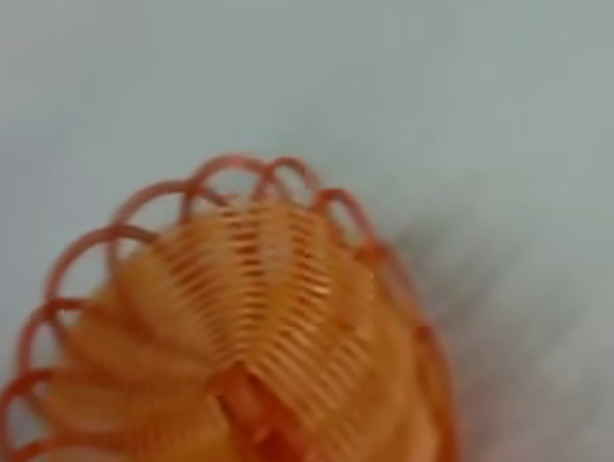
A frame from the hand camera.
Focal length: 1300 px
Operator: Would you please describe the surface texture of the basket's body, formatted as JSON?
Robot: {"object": "basket", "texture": "woven, with ridged strands"}
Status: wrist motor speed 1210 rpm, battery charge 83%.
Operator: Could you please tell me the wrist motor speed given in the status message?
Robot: The wrist motor speed is 1210 rpm.
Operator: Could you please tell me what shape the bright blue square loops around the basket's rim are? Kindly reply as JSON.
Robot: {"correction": "The loops around the rim are reddish-orange, not bright blue, and they are curved rather than square."}
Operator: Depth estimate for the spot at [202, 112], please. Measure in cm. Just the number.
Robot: 50.9
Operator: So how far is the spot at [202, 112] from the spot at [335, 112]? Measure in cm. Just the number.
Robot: 6.6
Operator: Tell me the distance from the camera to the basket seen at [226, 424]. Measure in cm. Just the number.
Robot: 38.7
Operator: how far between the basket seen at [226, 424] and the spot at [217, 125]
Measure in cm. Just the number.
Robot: 14.8
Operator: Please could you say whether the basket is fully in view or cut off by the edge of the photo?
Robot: Cut off by the edge
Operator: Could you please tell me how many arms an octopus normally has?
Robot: Eight arms
